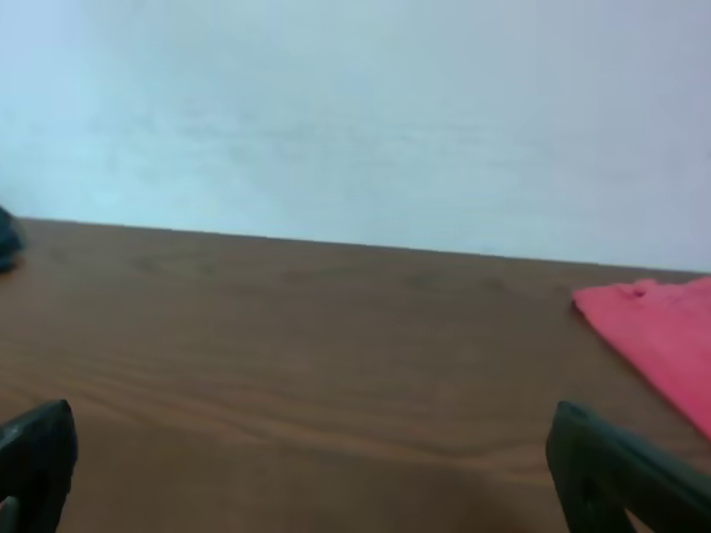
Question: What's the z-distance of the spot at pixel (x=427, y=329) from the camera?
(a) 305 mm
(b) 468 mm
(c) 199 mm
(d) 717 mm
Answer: b

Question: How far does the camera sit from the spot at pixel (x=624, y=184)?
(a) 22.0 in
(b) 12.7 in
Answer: a

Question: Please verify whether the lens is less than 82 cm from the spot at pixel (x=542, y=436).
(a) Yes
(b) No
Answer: a

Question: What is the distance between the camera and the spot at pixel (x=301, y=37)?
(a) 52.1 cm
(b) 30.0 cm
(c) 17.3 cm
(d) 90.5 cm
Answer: a

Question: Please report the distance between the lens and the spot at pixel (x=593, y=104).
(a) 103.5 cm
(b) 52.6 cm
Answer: b

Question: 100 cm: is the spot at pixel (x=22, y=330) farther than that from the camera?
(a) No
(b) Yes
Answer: a

